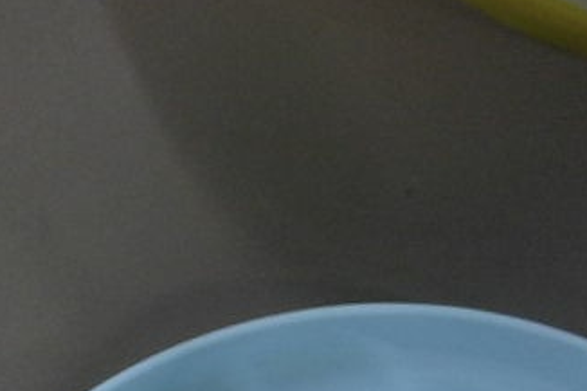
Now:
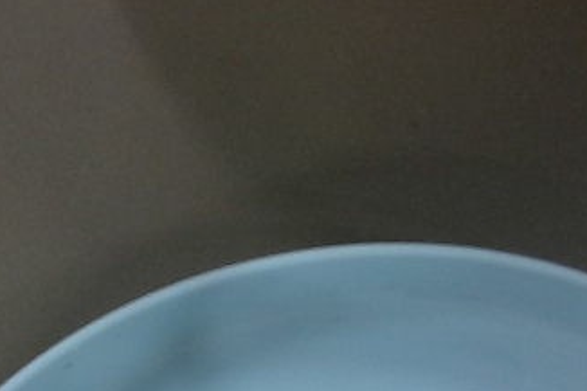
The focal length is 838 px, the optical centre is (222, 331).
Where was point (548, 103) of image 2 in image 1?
[528, 171]
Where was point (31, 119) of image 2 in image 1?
[61, 186]
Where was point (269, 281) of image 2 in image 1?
[277, 336]
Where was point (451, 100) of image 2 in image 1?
[440, 168]
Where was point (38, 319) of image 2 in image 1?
[66, 366]
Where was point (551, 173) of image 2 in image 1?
[532, 235]
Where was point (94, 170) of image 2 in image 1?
[117, 231]
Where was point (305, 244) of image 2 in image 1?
[308, 298]
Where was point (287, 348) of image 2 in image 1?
out of view
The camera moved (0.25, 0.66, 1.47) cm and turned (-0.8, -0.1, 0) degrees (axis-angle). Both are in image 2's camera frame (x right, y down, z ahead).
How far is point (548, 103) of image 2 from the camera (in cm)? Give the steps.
Same point in image 1: (528, 171)
Lens distortion: small
With the camera's turn undone = (528, 171) rotated by (0.8, 0.1, 0) degrees = (531, 159)
Parallax in y = 159 − 103 = 56 px
Pixels from centre = 159 − 331 = -172 px
Depth = (focal length × move down − pixels from centre × move ahead) ÷ parallax = (838 × 0.66 − (-172) × 1.47) ÷ 56 = (553.08 − (-252.84)) ÷ 56 = 805.92 ÷ 56 = 14.4 cm
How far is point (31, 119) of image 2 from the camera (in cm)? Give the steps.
Same point in image 1: (61, 186)
Lens distortion: small
With the camera's turn undone = (61, 186) rotated by (0.8, 0.1, 0) degrees = (62, 174)
Parallax in y = 174 − 119 = 55 px
Pixels from centre = 174 − 331 = -157 px
Depth = (focal length × move down − pixels from centre × move ahead) ÷ parallax = (838 × 0.66 − (-157) × 1.47) ÷ 55 = (553.08 − (-230.79)) ÷ 55 = 783.87 ÷ 55 = 14.3 cm
